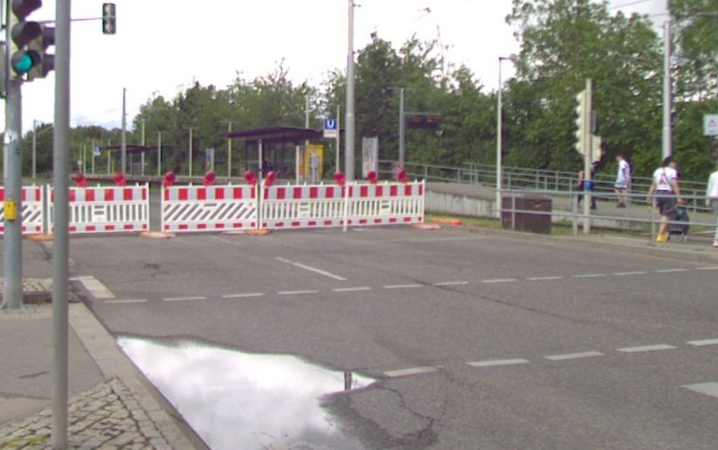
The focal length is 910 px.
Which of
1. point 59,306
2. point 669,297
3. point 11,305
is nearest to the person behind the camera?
point 11,305

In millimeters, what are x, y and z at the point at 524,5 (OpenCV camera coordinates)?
(8686, -11328, 48993)

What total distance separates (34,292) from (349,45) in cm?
2251

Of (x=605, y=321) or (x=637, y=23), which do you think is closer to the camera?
(x=605, y=321)

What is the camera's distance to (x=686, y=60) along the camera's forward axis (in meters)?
37.6

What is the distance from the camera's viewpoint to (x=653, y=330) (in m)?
8.68

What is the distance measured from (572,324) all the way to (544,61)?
136ft

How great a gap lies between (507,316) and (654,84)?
3434cm

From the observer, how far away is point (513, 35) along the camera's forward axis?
4893 centimetres

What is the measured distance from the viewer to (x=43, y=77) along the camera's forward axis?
894 cm

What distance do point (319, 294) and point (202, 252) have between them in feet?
19.1

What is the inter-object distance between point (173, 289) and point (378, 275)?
317 cm

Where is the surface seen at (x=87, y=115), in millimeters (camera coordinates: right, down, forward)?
(-1322, -515, 4269)

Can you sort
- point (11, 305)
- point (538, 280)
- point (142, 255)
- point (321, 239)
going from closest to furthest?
point (11, 305)
point (538, 280)
point (142, 255)
point (321, 239)

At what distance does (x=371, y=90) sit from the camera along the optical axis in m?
59.1

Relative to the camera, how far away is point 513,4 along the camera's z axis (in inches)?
1925

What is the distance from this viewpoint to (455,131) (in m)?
51.1

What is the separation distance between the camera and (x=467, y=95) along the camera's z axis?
169 ft

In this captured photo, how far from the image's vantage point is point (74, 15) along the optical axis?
408cm

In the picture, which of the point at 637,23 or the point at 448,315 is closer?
the point at 448,315

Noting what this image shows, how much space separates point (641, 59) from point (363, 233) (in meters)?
24.4

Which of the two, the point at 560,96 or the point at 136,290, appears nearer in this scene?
the point at 136,290

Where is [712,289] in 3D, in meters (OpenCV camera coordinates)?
(4.20, 0.73, 11.62)
